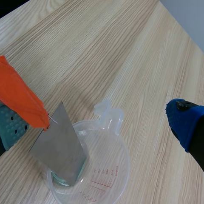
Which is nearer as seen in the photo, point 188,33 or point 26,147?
point 26,147

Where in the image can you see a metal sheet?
(61, 144)

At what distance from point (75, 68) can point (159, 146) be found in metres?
0.24

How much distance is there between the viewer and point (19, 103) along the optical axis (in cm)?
9.0

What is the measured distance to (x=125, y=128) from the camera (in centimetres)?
31.8

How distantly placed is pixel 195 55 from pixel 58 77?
19.80 inches

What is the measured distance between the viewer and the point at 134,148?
31.4 centimetres

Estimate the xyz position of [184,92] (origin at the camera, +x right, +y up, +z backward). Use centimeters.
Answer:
(23.8, 2.7, -45.9)

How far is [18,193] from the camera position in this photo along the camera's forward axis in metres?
0.21

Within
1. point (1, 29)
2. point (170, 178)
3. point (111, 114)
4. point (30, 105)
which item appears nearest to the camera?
point (30, 105)

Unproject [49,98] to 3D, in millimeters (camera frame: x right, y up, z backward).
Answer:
(-79, 5, -262)

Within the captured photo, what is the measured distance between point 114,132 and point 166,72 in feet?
1.01

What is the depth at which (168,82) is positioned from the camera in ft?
1.42

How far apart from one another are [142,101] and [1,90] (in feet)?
1.01

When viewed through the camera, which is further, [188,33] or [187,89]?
[188,33]

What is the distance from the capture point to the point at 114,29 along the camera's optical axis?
38.3 cm

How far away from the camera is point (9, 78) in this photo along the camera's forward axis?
0.09m

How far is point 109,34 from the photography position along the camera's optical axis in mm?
372
